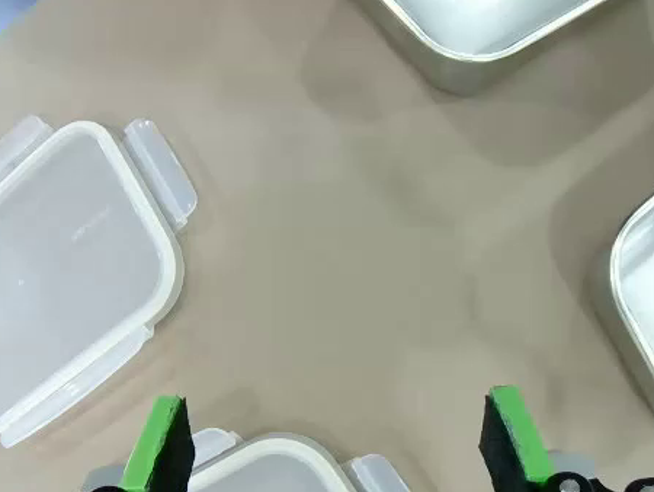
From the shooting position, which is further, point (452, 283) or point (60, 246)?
point (60, 246)

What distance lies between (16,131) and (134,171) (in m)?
0.092

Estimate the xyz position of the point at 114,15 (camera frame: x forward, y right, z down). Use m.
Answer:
(0.295, -0.136, -0.147)

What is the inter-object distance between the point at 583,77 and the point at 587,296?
0.387 ft

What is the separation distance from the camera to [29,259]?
0.273 meters

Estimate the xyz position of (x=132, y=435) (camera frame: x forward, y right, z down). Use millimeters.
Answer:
(257, -104, 101)

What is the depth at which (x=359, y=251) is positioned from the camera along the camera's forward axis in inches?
10.07

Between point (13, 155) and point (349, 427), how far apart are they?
250 millimetres

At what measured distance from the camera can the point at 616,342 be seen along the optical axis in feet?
0.745

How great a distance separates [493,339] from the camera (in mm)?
242

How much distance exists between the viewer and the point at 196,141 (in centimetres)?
27.4

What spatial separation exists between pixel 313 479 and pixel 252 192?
0.481 ft

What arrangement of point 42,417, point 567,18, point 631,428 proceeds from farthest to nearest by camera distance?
point 42,417
point 631,428
point 567,18

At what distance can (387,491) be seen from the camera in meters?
0.236

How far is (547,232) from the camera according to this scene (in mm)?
246

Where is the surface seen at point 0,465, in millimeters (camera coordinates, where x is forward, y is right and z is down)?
(264, -204, 134)

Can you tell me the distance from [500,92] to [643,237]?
106 mm

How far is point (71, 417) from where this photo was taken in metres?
0.263

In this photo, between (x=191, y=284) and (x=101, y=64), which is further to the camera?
(x=101, y=64)

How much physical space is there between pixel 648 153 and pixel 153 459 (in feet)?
0.887

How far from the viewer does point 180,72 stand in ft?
0.926

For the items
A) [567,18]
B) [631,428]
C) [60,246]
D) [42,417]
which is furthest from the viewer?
[60,246]
